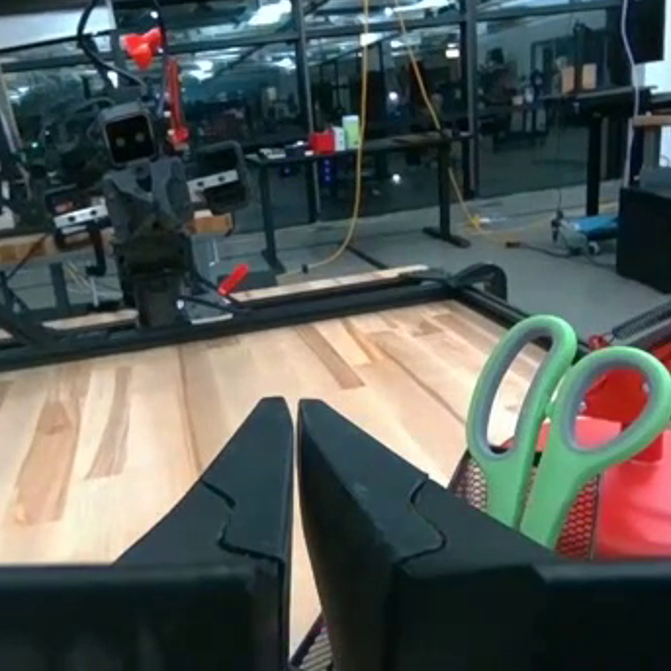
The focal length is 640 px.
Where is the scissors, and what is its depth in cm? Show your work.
Location: (574, 374)
Edge pixels: (485, 487), (616, 347)
Apparent span = sqrt((616 - 485)^2 + (487 - 347)^2) = 192 px
Physical span: about 7.8 cm
Distance = focal length * physical span / apparent span = 640 * 7.8 / 192 = 26.0 cm
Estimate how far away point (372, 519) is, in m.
0.067
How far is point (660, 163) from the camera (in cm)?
337.1
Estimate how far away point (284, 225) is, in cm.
467.3
